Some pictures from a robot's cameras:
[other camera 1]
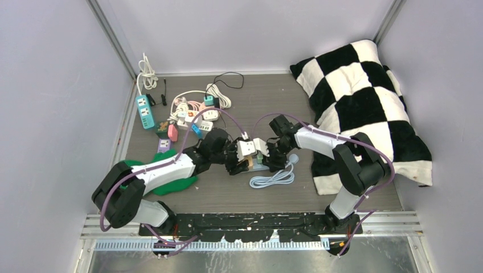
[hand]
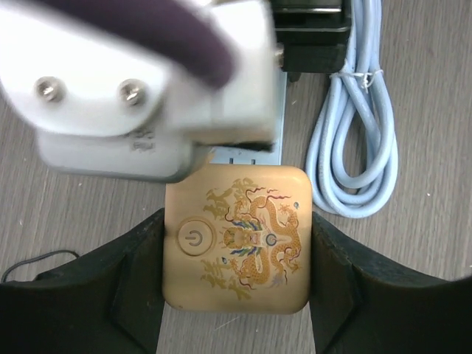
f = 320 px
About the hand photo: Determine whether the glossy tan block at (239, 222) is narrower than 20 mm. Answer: no
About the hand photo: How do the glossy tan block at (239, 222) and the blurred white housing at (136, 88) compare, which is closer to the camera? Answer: the blurred white housing
